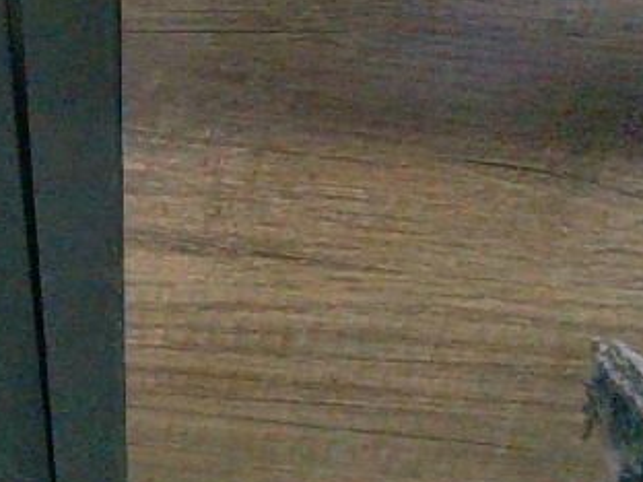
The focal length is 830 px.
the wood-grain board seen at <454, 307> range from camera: 0.305 m.
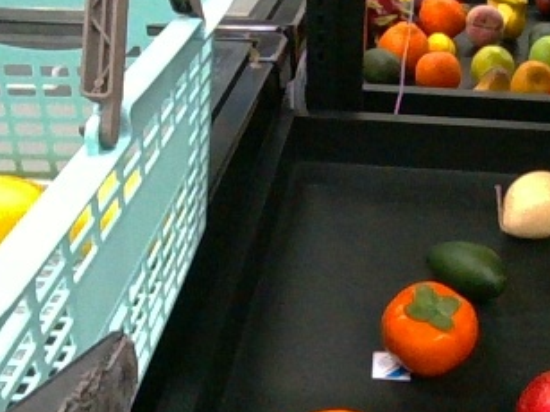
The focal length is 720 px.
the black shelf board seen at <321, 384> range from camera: 0.641 m.
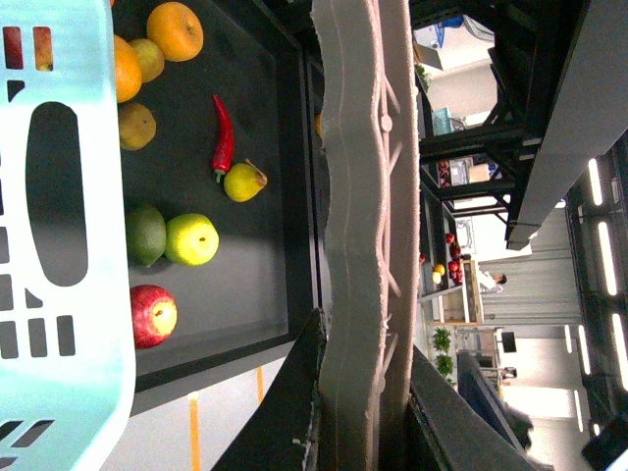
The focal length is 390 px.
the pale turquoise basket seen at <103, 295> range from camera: 0.237 m.
